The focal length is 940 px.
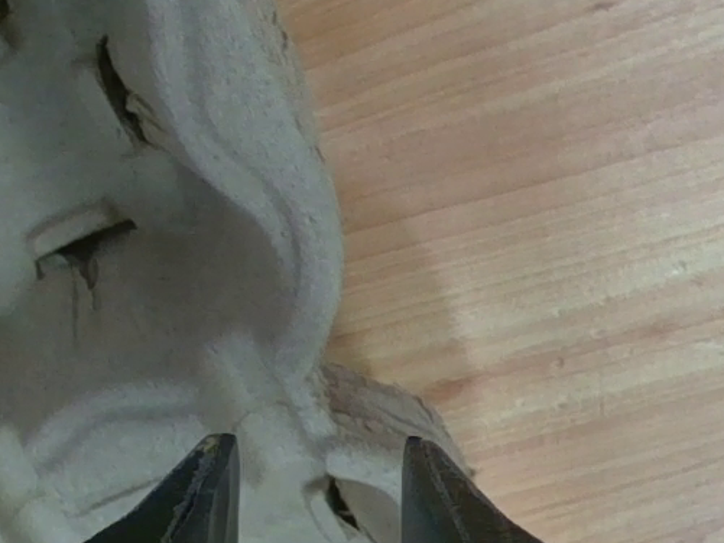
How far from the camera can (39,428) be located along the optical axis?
163mm

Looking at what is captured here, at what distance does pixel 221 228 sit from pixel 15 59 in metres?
0.049

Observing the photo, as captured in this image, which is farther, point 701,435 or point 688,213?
point 701,435

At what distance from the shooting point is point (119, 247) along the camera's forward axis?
187 mm

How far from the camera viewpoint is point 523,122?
0.216m

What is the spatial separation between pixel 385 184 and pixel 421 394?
0.195 ft

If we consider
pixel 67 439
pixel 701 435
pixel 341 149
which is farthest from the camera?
pixel 701 435

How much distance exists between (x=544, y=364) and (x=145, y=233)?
0.112 m

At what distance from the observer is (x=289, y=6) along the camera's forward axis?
0.200 m

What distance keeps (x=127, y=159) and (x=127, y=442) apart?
0.182 ft

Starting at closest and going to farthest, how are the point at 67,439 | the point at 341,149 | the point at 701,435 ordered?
the point at 67,439
the point at 341,149
the point at 701,435

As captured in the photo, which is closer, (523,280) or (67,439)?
(67,439)

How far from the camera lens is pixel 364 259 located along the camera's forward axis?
0.227 m

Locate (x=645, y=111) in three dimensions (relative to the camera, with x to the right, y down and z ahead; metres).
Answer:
(0.064, -0.036, 0.219)

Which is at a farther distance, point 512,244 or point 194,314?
point 512,244

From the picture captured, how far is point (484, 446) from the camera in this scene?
25.6cm

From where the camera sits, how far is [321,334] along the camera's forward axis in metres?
0.157

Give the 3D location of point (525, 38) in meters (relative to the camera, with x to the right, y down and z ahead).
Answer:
(0.035, -0.050, 0.208)

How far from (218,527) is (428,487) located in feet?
0.089

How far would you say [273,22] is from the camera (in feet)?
0.492

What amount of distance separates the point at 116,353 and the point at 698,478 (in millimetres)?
178

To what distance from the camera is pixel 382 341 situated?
0.778ft

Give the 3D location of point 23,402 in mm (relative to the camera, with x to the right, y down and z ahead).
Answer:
(-63, 25, 171)
